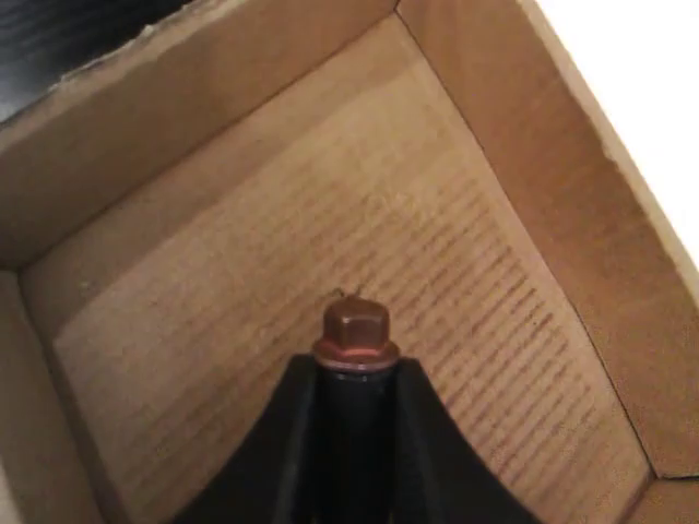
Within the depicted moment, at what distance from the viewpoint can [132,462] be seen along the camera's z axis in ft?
0.403

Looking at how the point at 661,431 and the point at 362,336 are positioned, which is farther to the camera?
the point at 661,431

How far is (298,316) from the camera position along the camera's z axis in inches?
5.45

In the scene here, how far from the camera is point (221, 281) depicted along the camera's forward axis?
0.136m

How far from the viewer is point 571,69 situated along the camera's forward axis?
12.5 cm

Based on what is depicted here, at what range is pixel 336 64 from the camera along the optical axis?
15.5cm

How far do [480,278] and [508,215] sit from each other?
2.2cm

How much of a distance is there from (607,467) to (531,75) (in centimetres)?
10.5

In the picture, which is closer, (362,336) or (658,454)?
(362,336)

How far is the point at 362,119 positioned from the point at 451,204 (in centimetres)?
3.5

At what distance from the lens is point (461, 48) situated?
0.483ft

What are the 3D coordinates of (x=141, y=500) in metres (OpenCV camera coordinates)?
(-0.046, 0.058, 0.121)

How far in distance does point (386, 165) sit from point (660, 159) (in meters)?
0.084

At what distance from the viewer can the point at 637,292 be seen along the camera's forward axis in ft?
0.436

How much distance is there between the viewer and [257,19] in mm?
117

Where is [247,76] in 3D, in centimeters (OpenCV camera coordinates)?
(-2.5, -4.0, 13.2)

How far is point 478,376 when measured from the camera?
14.5cm

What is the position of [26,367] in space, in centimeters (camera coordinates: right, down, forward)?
(-6.8, 2.7, 11.4)

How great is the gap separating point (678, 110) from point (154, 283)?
16.3 centimetres

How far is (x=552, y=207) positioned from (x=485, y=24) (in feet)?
0.166

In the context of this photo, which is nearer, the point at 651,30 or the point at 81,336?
the point at 81,336
